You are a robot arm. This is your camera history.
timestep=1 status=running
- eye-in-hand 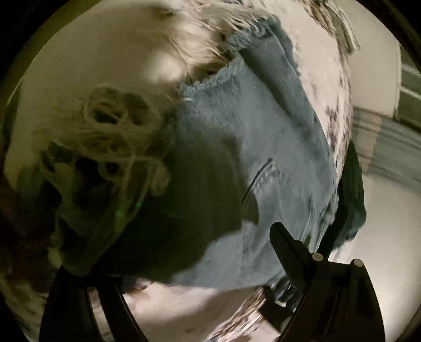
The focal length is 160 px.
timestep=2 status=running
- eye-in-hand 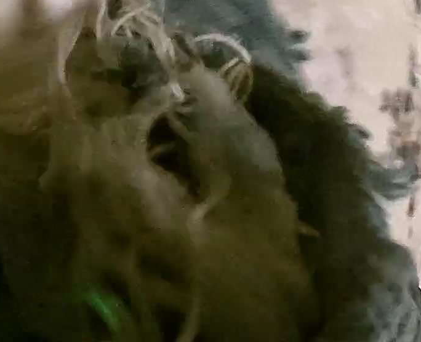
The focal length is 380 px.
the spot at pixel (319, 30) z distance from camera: 24.7 centimeters
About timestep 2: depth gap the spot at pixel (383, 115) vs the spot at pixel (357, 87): 6.2 centimeters
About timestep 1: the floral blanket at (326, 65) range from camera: 24.5 centimeters
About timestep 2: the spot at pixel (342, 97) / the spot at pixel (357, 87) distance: 3.9 centimeters
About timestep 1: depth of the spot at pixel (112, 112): 6.5 centimeters
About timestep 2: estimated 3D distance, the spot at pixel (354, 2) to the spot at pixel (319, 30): 9.1 centimeters
